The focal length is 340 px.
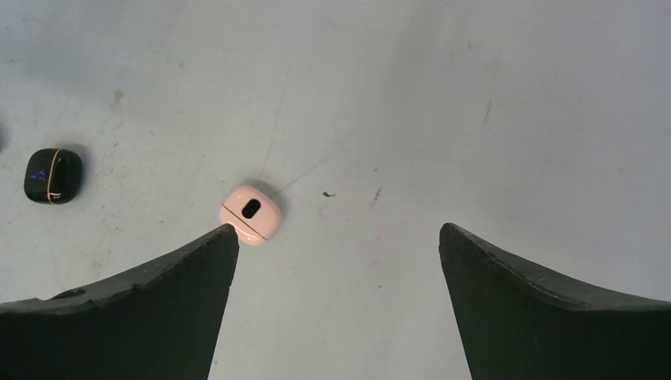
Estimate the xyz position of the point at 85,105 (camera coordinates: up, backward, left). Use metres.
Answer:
(0.087, -0.345, 0.260)

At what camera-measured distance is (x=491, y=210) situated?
322 millimetres

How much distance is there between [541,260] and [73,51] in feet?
1.69

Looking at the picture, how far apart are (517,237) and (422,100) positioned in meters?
0.16

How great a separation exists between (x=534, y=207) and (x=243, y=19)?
1.149 feet

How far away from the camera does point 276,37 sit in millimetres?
354

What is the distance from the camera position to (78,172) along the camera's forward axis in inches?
12.79

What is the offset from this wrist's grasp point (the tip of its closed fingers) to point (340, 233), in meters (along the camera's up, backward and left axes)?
(-0.023, -0.172, -0.003)

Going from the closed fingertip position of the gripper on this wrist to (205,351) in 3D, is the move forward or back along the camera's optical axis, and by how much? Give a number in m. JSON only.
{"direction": "back", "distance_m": 0.035}

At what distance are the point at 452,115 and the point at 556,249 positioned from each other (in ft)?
0.52

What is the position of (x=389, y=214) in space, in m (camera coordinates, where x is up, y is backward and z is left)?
(-0.023, -0.323, -0.049)

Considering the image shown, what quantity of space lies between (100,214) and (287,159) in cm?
18.9

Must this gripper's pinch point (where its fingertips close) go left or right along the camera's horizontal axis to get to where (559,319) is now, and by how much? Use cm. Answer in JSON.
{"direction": "right", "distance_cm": 4.5}

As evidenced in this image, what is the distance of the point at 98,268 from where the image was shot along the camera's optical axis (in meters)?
0.32

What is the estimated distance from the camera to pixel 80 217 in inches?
12.86

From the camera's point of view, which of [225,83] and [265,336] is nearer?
[265,336]

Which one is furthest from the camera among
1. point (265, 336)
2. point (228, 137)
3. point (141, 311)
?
point (228, 137)

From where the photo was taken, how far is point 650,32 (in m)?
0.35

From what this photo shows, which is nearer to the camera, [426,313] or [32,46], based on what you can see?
[426,313]

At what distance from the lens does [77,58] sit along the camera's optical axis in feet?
1.16

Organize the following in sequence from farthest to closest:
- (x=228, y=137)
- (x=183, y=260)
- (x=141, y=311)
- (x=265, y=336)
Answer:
1. (x=228, y=137)
2. (x=265, y=336)
3. (x=183, y=260)
4. (x=141, y=311)

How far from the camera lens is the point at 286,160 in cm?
33.3

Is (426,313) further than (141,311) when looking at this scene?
Yes

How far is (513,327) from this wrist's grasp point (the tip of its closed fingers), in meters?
0.08

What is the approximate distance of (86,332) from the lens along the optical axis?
6.2 cm

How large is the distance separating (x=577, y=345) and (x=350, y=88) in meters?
0.31

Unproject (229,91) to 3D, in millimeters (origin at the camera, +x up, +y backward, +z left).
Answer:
(101, -345, 111)
